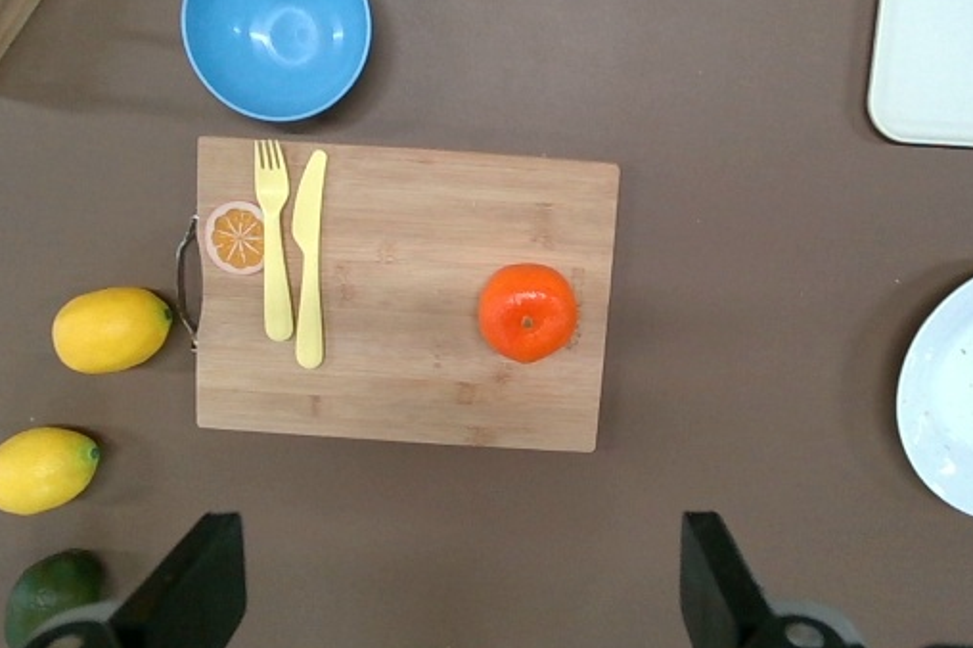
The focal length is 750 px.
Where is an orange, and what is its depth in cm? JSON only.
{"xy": [529, 305], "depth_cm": 53.5}
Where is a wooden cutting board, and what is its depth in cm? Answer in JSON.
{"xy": [418, 221], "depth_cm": 58.3}
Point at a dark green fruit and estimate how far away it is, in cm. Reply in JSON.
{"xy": [60, 583], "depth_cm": 58.1}
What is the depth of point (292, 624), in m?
0.639
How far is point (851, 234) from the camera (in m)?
0.600
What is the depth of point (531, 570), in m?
0.635
